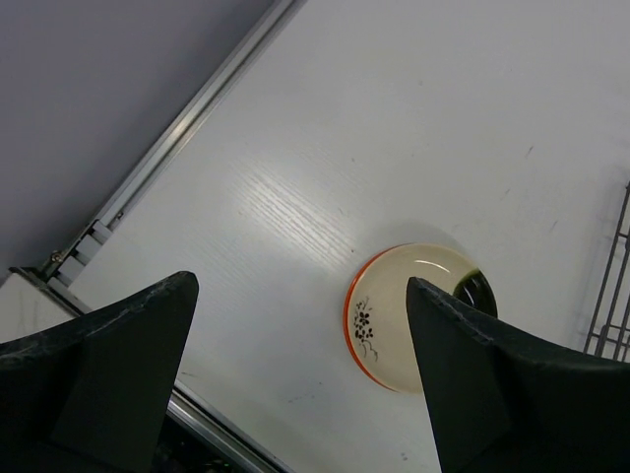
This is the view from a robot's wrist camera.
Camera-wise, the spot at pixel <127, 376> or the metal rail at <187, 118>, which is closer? The spot at pixel <127, 376> is in front.
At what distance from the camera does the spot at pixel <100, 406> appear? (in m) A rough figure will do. Depth: 0.09 m.
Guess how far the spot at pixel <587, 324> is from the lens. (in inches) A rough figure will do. I'd estimate 16 in.
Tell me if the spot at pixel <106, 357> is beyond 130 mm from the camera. nope
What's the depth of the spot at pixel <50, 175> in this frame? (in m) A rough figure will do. Around 0.34 m.
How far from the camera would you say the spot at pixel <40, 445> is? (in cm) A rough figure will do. About 7 cm from the camera.
